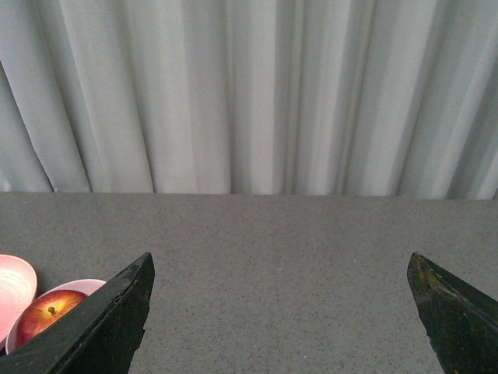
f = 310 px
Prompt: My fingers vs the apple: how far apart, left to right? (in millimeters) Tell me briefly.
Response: For the apple: 241mm to the left.

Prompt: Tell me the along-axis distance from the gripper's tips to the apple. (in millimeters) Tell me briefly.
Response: About 157mm, forward only.

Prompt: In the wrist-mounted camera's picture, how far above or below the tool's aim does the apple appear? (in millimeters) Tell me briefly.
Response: Jog 224mm down.

